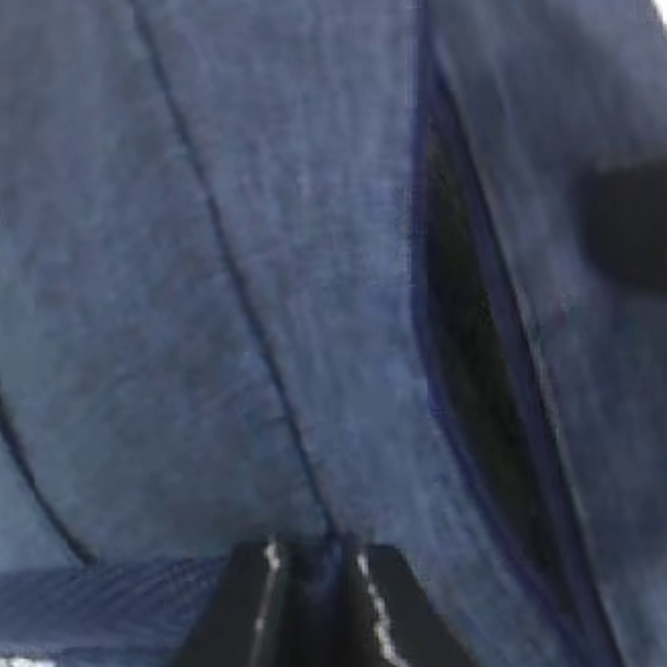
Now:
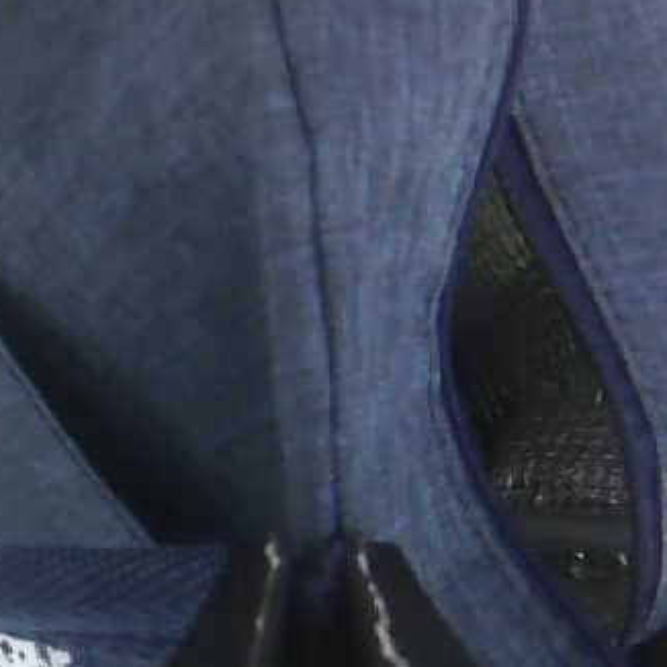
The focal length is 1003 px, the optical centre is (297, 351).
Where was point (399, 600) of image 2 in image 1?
on the gripper
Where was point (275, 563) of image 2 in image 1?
on the gripper
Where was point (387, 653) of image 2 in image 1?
on the gripper
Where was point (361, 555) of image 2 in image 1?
on the gripper
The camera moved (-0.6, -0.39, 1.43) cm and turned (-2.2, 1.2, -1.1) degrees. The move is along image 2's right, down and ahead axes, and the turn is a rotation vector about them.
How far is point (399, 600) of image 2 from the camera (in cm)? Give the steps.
Match in image 1: it moves with the camera, so can't triangulate
Depth by eye ≈ 9.9 cm
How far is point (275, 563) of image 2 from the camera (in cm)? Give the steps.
Match in image 1: it moves with the camera, so can't triangulate
Depth by eye ≈ 10.6 cm
